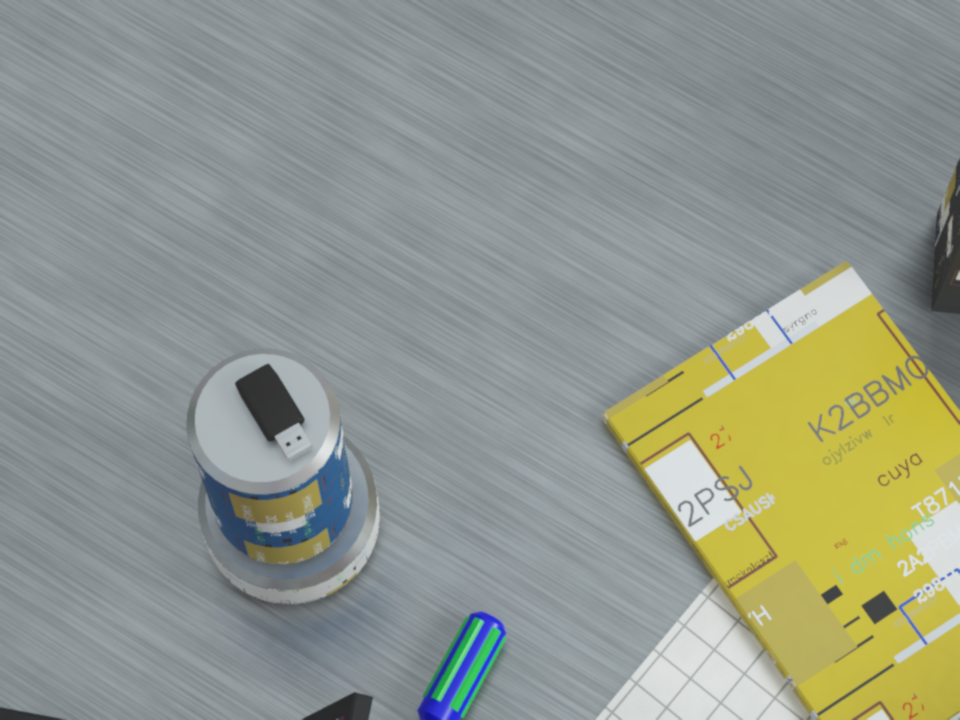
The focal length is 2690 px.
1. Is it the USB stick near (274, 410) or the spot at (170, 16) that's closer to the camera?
the USB stick near (274, 410)
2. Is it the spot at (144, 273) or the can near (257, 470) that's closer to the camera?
the can near (257, 470)
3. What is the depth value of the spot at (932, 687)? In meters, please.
~1.26 meters
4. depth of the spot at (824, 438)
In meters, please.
~1.30 meters
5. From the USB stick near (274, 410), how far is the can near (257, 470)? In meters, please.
~0.03 meters
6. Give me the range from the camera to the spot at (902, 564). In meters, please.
~1.28 meters
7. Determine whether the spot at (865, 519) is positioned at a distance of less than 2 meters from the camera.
yes
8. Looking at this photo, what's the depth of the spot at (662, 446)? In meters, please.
~1.30 meters
